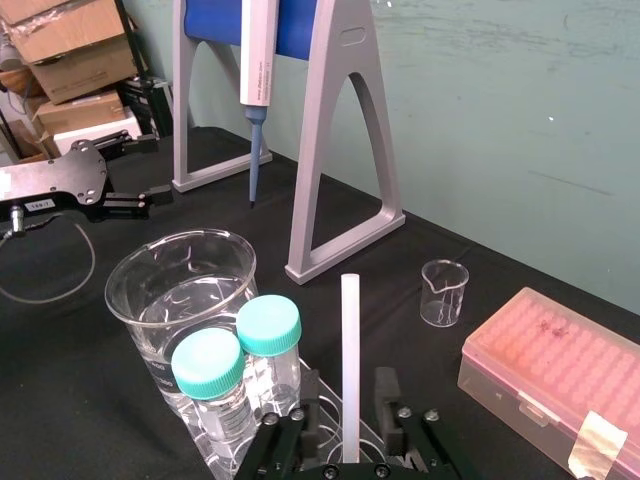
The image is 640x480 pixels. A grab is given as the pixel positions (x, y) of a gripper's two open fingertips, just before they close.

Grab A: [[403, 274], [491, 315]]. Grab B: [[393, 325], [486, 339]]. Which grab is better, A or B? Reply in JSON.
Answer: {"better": "A", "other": "misses"}

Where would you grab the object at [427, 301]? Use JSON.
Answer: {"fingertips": [[407, 292], [475, 305]]}

